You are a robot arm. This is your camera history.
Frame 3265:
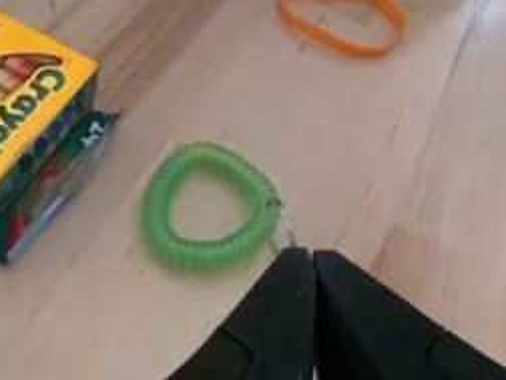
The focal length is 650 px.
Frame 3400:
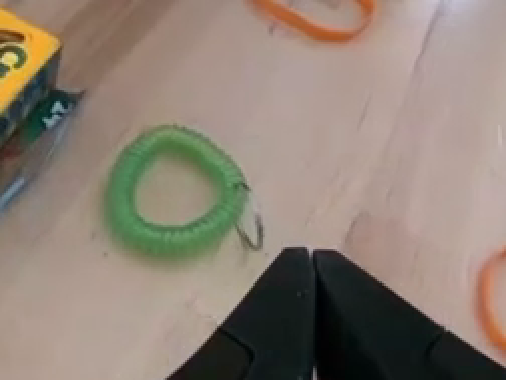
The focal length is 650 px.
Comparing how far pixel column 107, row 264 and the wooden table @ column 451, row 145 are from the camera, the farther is the wooden table @ column 451, row 145.
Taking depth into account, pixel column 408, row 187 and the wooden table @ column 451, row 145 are 4cm apart.
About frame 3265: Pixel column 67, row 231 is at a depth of 22cm.
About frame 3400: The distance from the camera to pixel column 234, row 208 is 23cm.
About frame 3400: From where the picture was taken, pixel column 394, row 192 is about 27cm away.
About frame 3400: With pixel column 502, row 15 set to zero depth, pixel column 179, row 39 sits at -9cm.
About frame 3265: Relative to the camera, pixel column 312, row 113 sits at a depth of 28cm.
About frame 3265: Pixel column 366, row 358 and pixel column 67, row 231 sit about 17cm from each other.
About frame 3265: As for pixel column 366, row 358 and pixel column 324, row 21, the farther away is pixel column 324, row 21.
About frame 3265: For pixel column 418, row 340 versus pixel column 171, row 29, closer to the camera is pixel column 418, row 340.
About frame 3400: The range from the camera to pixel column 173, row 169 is 24cm.
